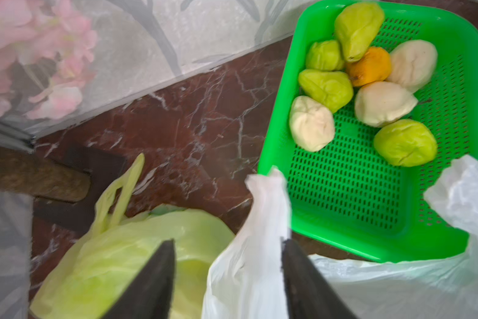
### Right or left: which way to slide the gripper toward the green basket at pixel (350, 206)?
The green basket at pixel (350, 206)? right.

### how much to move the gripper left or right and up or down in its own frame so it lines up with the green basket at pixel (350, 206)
Go 7.8 in to the right and 6.4 in down.

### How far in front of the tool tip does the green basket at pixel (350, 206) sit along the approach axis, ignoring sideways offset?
7.3 in in the pointing direction.

